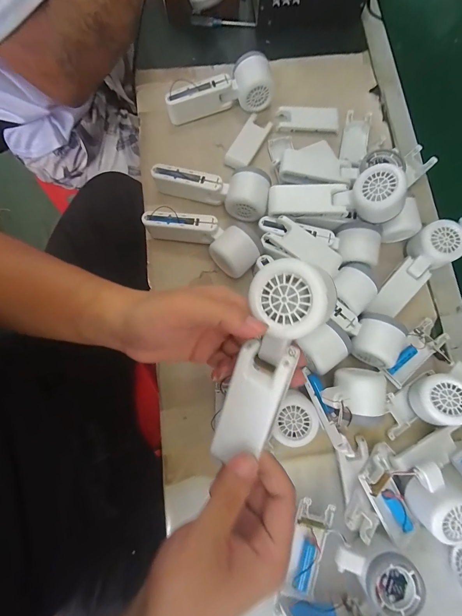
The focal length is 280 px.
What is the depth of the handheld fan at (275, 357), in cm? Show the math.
Endpoints: (309, 264), (213, 456)
Real size: about 16.0 cm
Apparent size = sqrt((309 - 213)^2 + (456 - 264)^2) = 215 px
Depth = focal length * real size / apparent size = 280 * 16.0 / 215 = 20.8 cm
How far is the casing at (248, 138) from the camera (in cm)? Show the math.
Endpoints: (256, 113), (224, 164)
Real size: about 9.4 cm
Apparent size = sqrt((256 - 224)^2 + (164 - 113)^2) = 60 px
Depth = focal length * real size / apparent size = 280 * 9.4 / 60 = 43.9 cm
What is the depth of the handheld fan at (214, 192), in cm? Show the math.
Endpoints: (154, 182), (271, 186)
Real size: about 16.6 cm
Apparent size = sqrt((271 - 154)^2 + (186 - 182)^2) = 117 px
Depth = focal length * real size / apparent size = 280 * 16.6 / 117 = 39.7 cm
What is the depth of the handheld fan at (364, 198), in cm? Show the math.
Endpoints: (269, 194), (406, 194)
Real size: about 18.1 cm
Apparent size = 406 - 269 = 137 px
Depth = focal length * real size / apparent size = 280 * 18.1 / 137 = 37.0 cm
